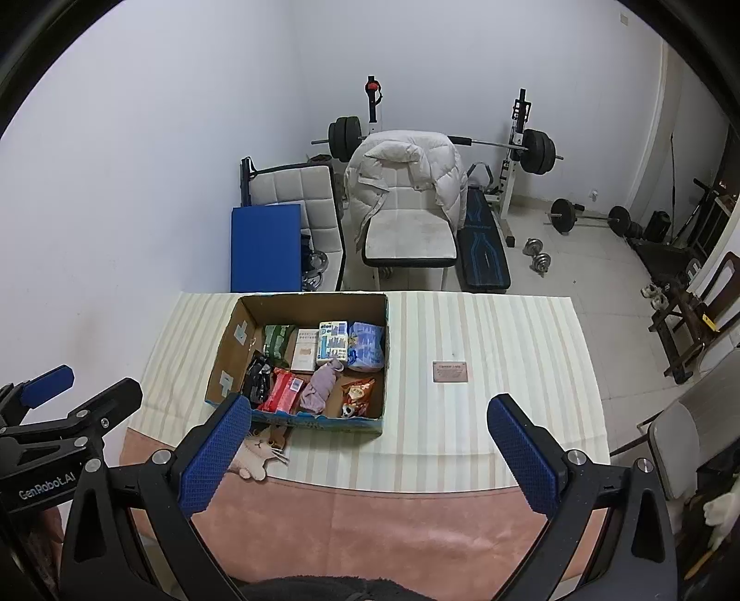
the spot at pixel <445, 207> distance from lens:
131 centimetres
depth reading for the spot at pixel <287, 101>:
130 centimetres
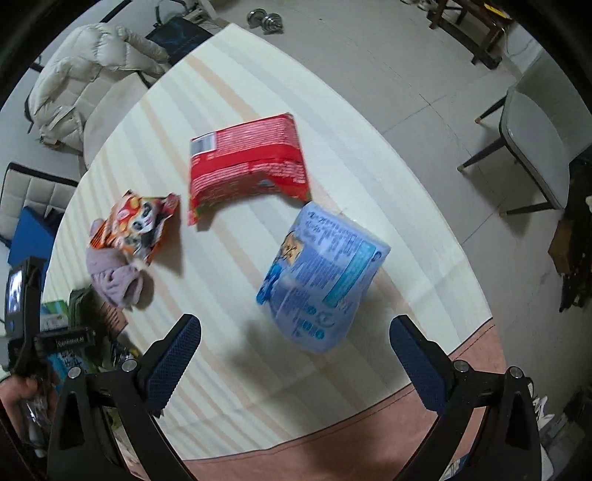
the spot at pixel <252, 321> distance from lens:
19 centimetres
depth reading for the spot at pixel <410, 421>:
18 centimetres
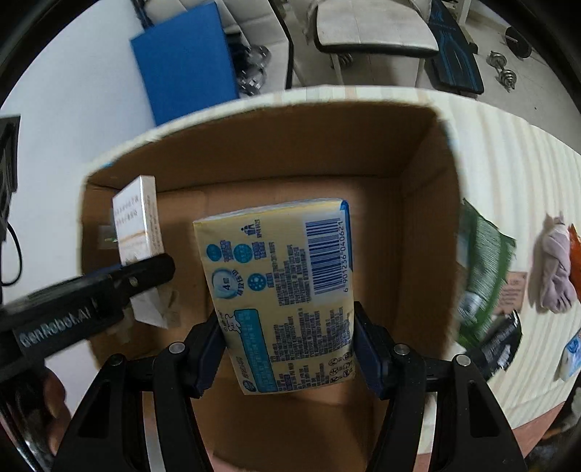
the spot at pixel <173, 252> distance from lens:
24 centimetres
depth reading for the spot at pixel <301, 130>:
12 centimetres
